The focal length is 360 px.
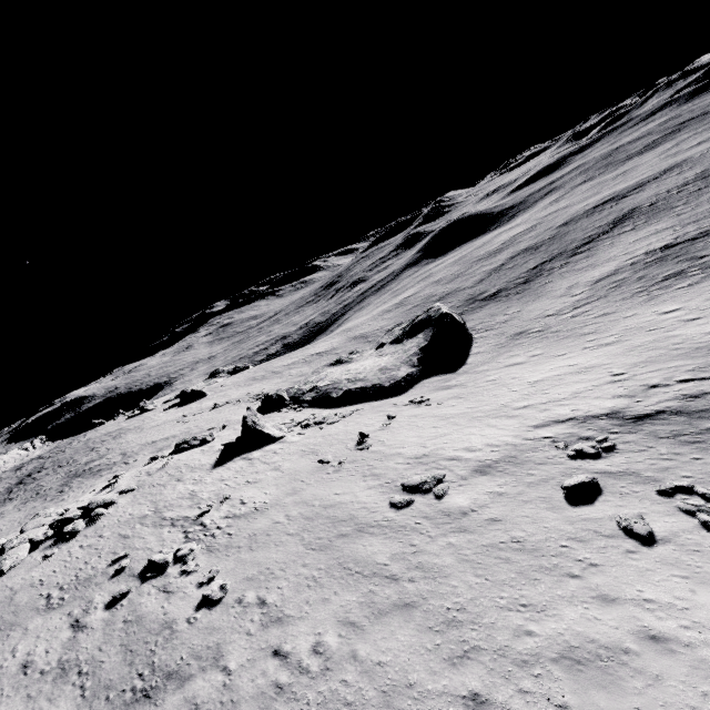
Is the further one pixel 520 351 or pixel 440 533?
pixel 520 351

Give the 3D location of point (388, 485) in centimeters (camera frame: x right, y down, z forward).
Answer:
(164, 631, 1717)

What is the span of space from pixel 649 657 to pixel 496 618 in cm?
317

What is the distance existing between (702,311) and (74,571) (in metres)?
40.2

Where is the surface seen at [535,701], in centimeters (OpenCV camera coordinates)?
(379, 729, 747)

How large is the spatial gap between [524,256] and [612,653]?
7164 cm

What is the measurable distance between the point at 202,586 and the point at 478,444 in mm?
14103

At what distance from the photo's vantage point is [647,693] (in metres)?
7.07

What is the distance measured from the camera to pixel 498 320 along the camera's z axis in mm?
48875

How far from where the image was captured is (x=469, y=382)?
1213 inches

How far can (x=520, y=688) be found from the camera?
25.5 feet

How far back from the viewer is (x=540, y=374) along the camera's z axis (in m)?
25.9

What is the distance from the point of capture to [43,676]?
1145cm

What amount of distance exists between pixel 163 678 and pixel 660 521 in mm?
15757

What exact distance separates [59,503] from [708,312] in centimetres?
5427

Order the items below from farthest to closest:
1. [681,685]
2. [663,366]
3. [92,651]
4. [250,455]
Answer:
1. [250,455]
2. [663,366]
3. [92,651]
4. [681,685]

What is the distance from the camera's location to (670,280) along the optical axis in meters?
32.8

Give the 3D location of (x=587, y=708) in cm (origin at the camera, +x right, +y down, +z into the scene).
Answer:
(466, 709, 712)

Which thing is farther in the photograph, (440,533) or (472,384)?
(472,384)

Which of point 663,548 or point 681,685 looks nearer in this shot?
point 681,685

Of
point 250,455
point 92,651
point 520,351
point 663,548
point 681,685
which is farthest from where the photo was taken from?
point 520,351

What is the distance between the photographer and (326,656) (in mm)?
9719

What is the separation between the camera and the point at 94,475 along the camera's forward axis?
37.1 m
